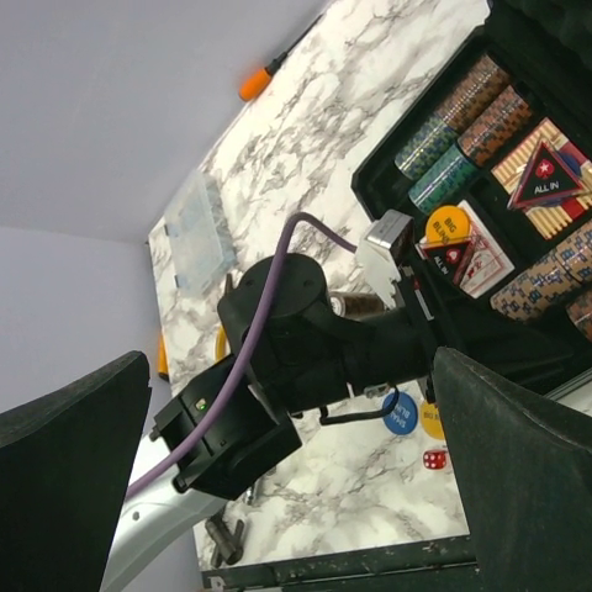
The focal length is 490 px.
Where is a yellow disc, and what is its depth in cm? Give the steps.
Position in the image: (449, 221)
Edges: (427, 224), (470, 224)
Apparent size = 470 - 427 = 43 px
True size: about 4.5 cm
Distance = focal length * true size / apparent size = 490 * 4.5 / 43 = 51.3 cm
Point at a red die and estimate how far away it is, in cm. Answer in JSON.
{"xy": [435, 459], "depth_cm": 50.1}
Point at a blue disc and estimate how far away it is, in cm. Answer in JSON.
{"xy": [402, 419], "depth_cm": 55.0}
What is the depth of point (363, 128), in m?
0.629
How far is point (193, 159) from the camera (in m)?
0.942
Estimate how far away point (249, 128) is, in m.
0.827
